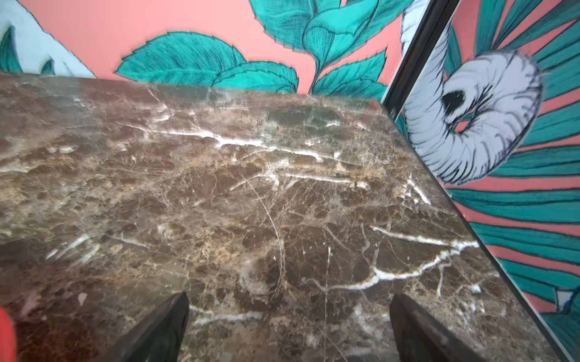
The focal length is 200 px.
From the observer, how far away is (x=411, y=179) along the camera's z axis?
27.4 cm

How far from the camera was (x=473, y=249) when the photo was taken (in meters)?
0.215

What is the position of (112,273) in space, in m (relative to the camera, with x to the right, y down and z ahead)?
(-0.135, 0.064, 0.157)

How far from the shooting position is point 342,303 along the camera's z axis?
0.539 feet

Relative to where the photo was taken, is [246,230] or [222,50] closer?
[246,230]

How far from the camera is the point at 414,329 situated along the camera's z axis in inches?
3.02

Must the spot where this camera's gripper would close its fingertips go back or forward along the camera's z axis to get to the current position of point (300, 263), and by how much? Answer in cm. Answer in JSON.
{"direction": "forward", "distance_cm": 8.5}

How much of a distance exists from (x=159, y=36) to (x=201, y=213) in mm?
311

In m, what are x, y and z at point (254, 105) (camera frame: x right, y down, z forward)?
(-0.055, -0.124, 0.341)

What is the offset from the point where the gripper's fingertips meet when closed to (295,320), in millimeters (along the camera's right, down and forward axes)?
(6, 45, 57)

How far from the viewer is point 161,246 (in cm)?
17.5

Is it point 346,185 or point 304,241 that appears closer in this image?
point 304,241

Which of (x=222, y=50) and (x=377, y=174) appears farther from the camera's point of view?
(x=222, y=50)

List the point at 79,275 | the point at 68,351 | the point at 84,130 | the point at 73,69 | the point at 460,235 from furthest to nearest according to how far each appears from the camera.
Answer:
1. the point at 73,69
2. the point at 84,130
3. the point at 460,235
4. the point at 79,275
5. the point at 68,351

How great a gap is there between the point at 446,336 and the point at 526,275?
11.81 inches

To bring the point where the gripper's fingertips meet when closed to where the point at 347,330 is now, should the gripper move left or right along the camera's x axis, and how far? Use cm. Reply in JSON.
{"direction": "right", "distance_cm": 4.5}

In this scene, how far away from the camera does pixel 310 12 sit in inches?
13.24

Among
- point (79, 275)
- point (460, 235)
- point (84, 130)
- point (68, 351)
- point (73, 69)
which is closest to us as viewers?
point (68, 351)

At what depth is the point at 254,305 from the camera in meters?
0.155

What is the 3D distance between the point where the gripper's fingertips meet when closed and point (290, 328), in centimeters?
7.2

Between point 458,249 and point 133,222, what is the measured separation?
321mm

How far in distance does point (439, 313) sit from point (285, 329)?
0.426 ft

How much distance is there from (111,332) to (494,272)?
32.8 cm

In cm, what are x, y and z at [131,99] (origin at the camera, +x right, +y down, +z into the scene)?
(-23.6, -12.1, 30.8)

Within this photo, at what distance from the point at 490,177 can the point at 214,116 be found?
1.309ft

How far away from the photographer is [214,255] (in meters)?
0.175

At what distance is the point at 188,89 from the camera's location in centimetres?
34.7
